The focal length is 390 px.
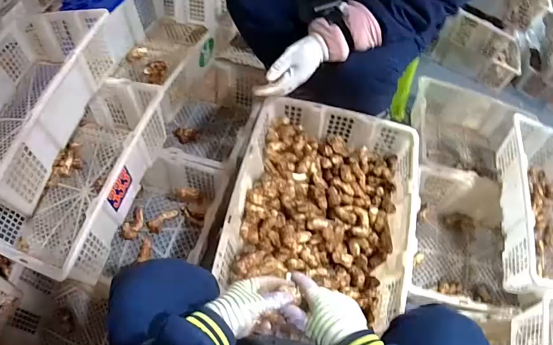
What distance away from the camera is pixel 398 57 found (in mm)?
791

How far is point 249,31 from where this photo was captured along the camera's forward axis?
0.97 m

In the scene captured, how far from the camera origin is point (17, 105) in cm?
86.5

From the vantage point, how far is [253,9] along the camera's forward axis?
957 millimetres

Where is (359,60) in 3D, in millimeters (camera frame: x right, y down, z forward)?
(169, -239, 775)

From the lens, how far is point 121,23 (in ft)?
3.77

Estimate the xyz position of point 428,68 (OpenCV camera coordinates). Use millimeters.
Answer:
(643, -473, 1552)

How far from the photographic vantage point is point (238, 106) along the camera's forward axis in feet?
4.20

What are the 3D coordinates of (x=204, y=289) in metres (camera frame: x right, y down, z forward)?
(-0.113, 0.181, 0.576)

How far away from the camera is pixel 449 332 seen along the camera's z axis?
465mm

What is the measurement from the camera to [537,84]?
53.19 inches

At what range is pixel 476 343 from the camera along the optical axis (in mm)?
473
